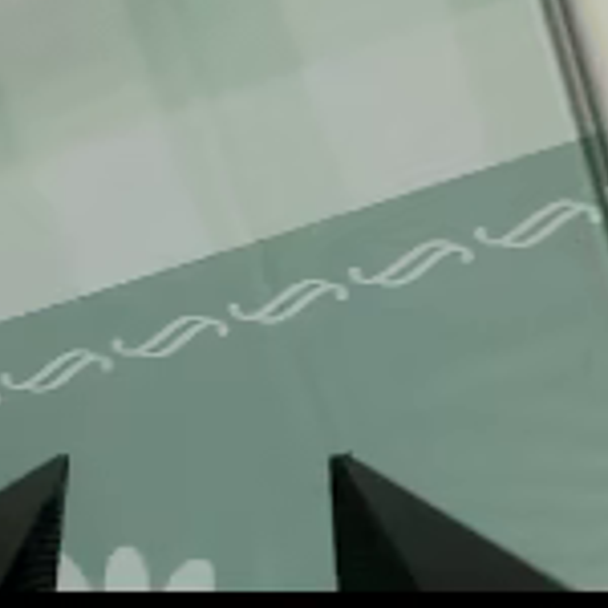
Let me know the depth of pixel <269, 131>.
approx. 25.7cm
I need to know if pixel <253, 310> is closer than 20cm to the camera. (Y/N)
N
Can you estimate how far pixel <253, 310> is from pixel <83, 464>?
approx. 7.2cm
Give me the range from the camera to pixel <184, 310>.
approx. 26.9cm
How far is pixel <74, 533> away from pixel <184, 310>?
approx. 8.1cm
